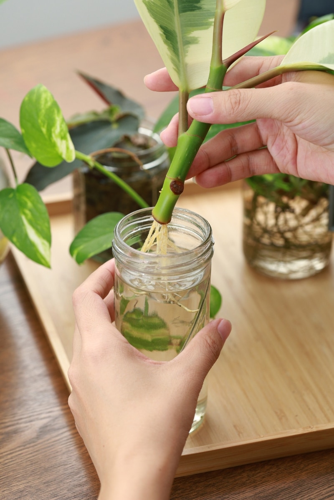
Of the jar with soil at 130,168 and the clear glass mason jar at 163,286, the one in front from the camera's view is the clear glass mason jar.
The green stem at 191,135 is roughly 1.3 centimeters across.
The object referred to as the clear glass mason jar at 163,286 is roughly 13.8 centimeters long.
